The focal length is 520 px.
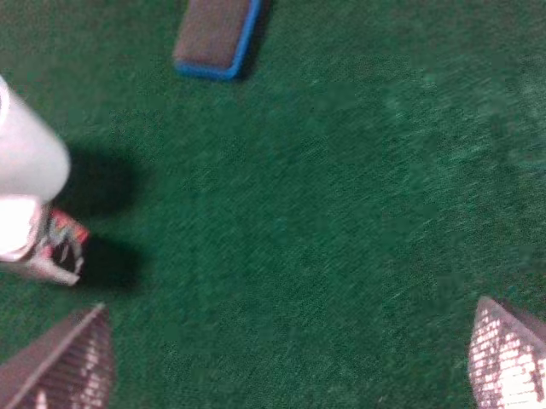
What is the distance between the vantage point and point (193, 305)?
0.391 m

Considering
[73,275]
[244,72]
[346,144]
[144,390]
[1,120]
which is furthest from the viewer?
[244,72]

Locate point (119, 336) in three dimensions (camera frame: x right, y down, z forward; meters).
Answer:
(-0.116, 0.098, 0.389)

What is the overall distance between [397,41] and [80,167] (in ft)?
0.957

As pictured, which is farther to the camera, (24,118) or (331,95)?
(331,95)

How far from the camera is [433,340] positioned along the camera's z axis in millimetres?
364

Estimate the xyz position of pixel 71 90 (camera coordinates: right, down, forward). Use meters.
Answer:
(-0.183, -0.103, 0.472)

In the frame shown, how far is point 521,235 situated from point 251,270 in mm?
201

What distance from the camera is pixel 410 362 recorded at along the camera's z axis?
1.182 feet

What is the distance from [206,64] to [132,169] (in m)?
0.108

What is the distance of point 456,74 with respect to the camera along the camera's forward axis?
1.427ft

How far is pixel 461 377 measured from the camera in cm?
35.3

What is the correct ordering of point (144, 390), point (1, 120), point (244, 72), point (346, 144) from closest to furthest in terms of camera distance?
point (1, 120), point (144, 390), point (346, 144), point (244, 72)

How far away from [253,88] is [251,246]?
143 millimetres

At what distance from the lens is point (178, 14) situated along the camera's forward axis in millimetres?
489

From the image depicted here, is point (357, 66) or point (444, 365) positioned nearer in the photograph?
point (444, 365)

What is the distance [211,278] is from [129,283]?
64mm

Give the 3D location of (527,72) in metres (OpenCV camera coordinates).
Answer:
(0.206, -0.108, 0.429)

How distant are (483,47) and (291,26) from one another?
16.5 centimetres

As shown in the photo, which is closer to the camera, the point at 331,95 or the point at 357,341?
the point at 357,341

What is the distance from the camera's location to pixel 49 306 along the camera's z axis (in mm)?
403

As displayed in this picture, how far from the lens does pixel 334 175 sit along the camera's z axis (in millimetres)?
416

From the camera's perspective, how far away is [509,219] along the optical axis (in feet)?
1.275
